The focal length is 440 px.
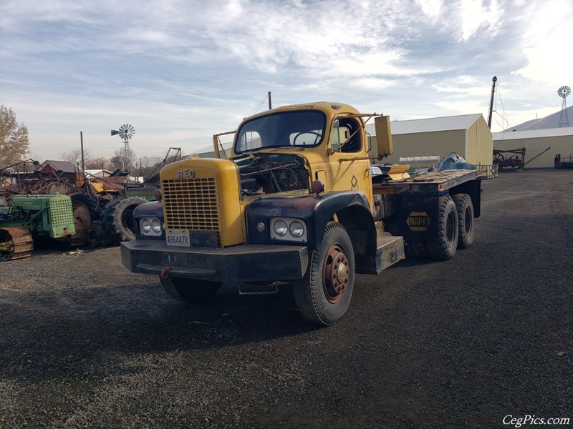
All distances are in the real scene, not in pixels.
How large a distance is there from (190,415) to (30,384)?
4.93ft

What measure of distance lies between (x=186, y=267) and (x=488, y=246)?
6704 millimetres

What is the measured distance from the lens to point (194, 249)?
439 centimetres

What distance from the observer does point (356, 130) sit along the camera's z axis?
571 cm

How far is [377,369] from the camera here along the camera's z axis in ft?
11.9

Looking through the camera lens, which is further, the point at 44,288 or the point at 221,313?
the point at 44,288

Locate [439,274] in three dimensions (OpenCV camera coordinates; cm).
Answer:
(233, 91, 672)

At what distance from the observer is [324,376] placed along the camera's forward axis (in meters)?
3.54

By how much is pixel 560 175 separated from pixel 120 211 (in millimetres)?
34703

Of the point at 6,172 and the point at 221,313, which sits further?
the point at 6,172

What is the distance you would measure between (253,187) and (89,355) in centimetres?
239

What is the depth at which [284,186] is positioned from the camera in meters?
5.23

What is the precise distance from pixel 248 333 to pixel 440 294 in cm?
261

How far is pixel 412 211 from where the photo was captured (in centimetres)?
764

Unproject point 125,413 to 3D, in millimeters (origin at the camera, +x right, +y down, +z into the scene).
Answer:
(-1121, 1390, 3072)

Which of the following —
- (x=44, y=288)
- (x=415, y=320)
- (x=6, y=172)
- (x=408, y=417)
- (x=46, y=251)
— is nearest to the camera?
(x=408, y=417)

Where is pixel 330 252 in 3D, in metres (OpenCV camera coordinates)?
(0.46, 0.39, 4.60)

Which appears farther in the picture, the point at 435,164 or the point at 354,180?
the point at 435,164

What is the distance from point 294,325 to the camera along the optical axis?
4684mm

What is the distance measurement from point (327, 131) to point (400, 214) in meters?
2.96

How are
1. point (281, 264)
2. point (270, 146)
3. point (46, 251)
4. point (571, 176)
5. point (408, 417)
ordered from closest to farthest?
point (408, 417), point (281, 264), point (270, 146), point (46, 251), point (571, 176)

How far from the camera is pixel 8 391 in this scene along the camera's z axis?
344 centimetres

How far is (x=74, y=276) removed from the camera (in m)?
7.66
